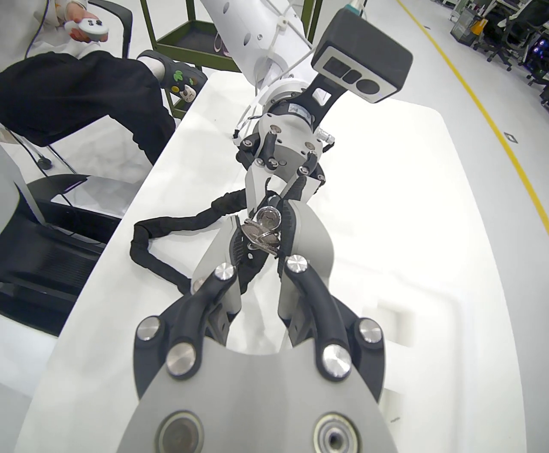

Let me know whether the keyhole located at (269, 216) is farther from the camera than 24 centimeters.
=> No.
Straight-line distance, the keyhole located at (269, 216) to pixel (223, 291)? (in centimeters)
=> Measured in 3D, the distance from the keyhole located at (269, 216) to pixel (223, 291) is 5.9 centimeters.
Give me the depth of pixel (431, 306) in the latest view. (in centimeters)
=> Relative to the camera, pixel (431, 306) in the latest view sits at a depth of 23.8 centimeters.
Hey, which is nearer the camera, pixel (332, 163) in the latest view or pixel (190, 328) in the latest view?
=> Of pixel (332, 163) in the latest view and pixel (190, 328) in the latest view, the shallower in depth is pixel (190, 328) in the latest view.
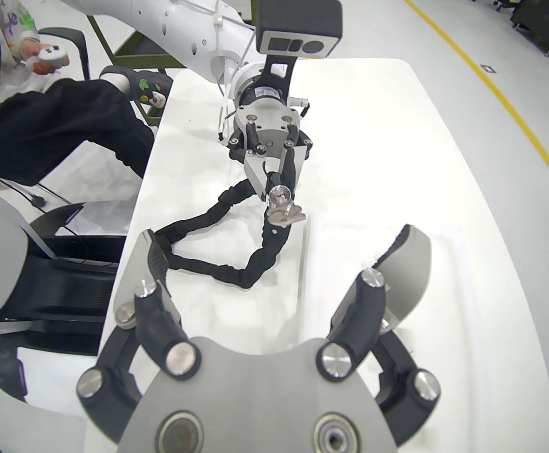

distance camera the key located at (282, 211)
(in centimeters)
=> From the viewpoint of this photo, the key located at (282, 211) is 18.0 centimeters away.
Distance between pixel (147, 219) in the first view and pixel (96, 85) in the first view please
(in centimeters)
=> The real-world distance between pixel (147, 219) in the first view and pixel (96, 85) in the first view is approximately 36.3 centimeters.
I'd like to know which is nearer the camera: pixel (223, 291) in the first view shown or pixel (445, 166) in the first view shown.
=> Of pixel (223, 291) in the first view shown and pixel (445, 166) in the first view shown, the lower depth value goes to pixel (223, 291) in the first view shown.
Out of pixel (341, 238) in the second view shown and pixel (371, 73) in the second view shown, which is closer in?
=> Between pixel (341, 238) in the second view shown and pixel (371, 73) in the second view shown, the one more in the foreground is pixel (341, 238) in the second view shown.
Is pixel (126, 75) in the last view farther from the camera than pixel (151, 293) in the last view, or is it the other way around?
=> Ranking pixel (126, 75) in the last view and pixel (151, 293) in the last view by depth, the farther comes out as pixel (126, 75) in the last view.
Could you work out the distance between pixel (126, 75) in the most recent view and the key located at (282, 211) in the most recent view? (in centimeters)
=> The estimated distance from the key located at (282, 211) in the most recent view to pixel (126, 75) in the most recent view is 73.0 centimeters.
